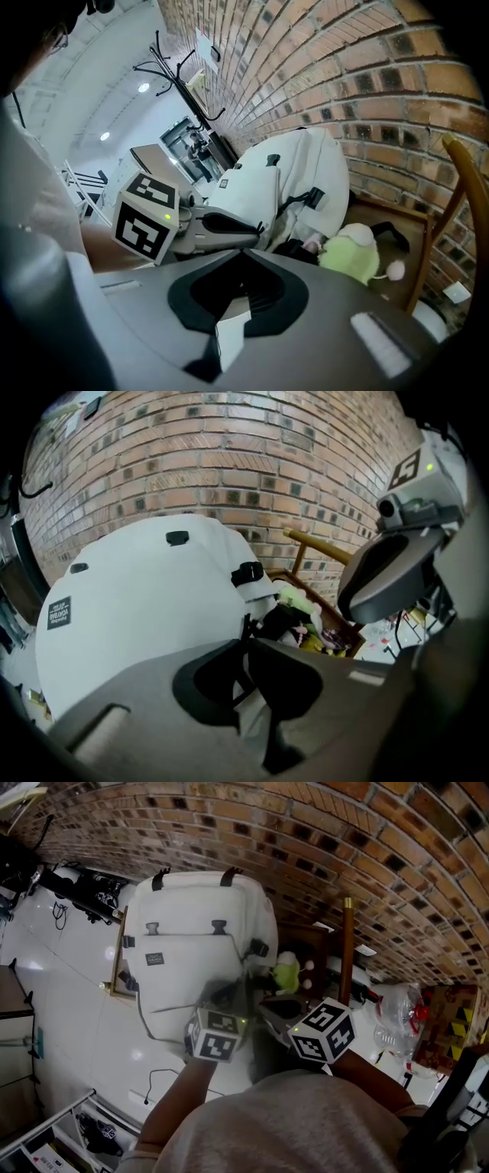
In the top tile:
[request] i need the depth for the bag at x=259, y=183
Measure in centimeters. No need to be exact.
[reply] 22 cm
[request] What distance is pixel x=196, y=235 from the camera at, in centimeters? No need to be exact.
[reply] 13 cm
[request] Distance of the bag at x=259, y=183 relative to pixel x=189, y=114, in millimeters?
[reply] 6210 mm
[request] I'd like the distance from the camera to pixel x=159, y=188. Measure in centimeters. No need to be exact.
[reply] 12 cm
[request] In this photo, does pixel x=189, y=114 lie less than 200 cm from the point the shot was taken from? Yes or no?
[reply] No
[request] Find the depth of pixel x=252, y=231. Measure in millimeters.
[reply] 181 mm
